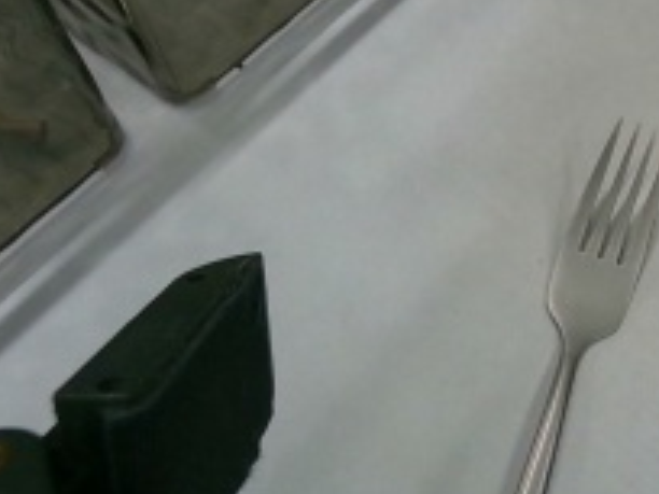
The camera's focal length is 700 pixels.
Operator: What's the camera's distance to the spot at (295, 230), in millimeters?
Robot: It's 214 mm away.
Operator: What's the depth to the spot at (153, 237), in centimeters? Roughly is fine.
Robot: Looks like 22 cm.
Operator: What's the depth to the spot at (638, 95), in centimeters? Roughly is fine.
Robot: Maybe 22 cm.
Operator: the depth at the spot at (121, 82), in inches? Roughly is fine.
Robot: 10 in.
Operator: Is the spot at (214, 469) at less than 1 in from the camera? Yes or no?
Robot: no
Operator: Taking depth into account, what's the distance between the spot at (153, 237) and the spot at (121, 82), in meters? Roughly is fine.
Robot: Roughly 0.06 m.
